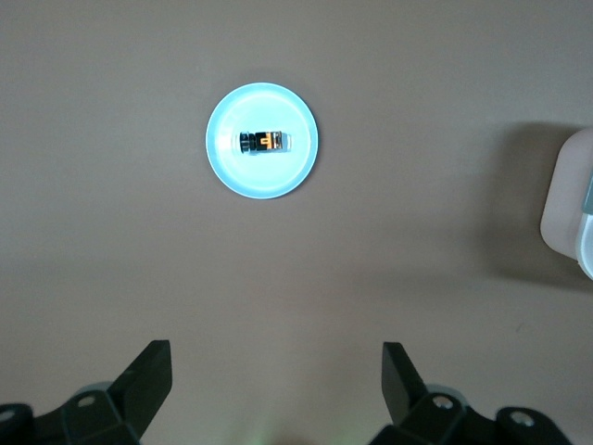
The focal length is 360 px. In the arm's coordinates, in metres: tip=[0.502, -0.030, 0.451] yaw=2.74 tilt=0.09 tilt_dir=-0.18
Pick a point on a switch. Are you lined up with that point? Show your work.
Switch: at (263, 141)
Where the gripper would land: (316, 234)
Error right in the picture ≈ -0.079 m
Error up in the picture ≈ 0.152 m
Picture right, in the arm's axes = (cos(yaw), sin(yaw)) = (cos(2.74), sin(2.74)) = (-0.920, 0.391)
Picture up, in the arm's axes = (-sin(yaw), cos(yaw)) = (-0.391, -0.920)
Move = error right × picture right + error up × picture up = -0.079 × (-0.920, 0.391) + 0.152 × (-0.391, -0.920) = (0.013, -0.171) m
Target = tip + move = (0.502, -0.030) + (0.013, -0.171) = (0.515, -0.201) m
Length of the move = √(0.013² + (-0.171)²) = 0.171 m
Lined up (within 0.02 m)? 0.171 ≥ 0.02, so no
